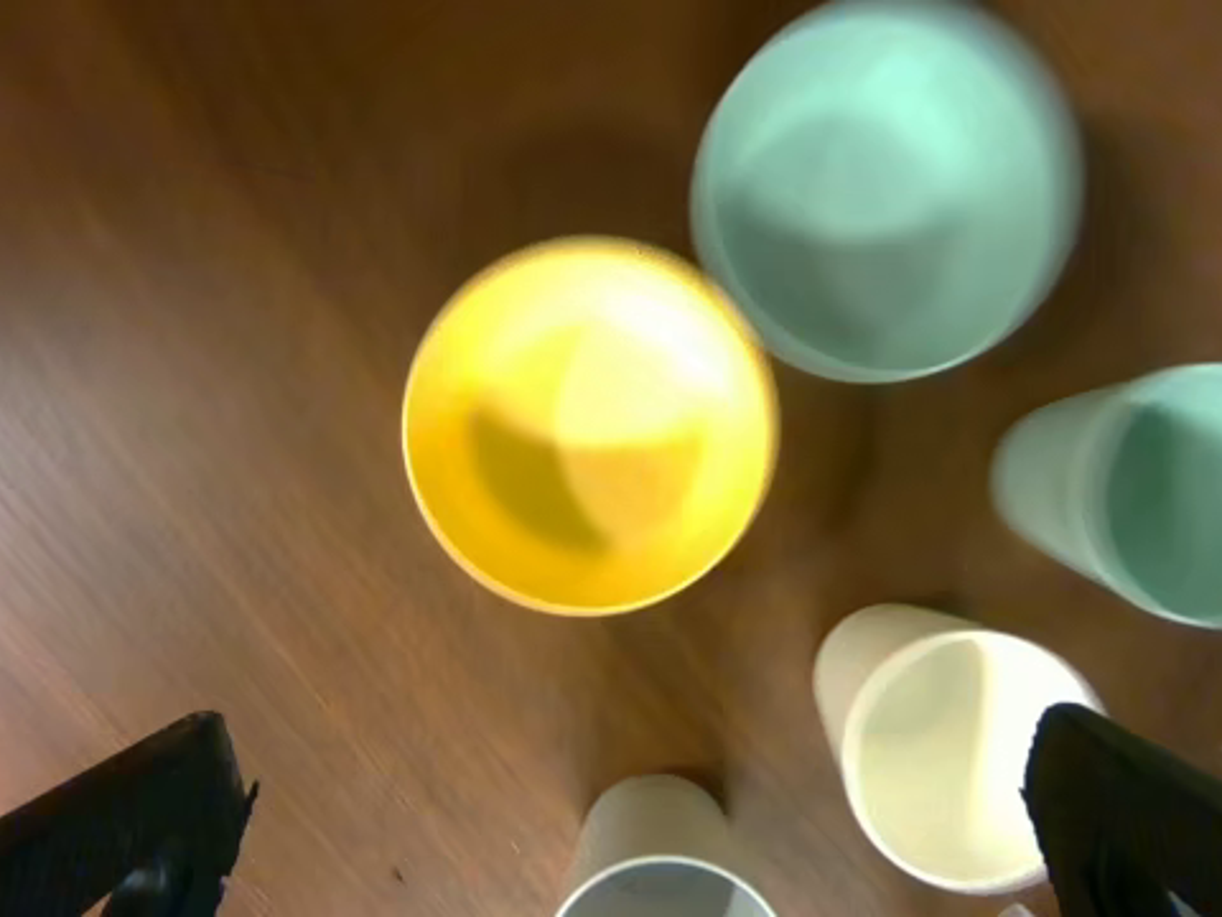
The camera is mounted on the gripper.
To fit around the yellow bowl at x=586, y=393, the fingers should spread 12.3cm.
